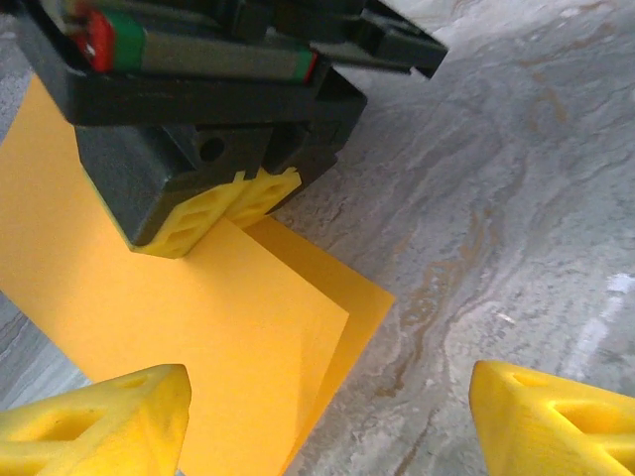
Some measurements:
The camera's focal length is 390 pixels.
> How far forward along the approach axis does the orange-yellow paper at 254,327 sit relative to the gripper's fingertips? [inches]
1.2 in.
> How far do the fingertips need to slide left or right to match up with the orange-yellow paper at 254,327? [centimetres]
2.3 cm left.
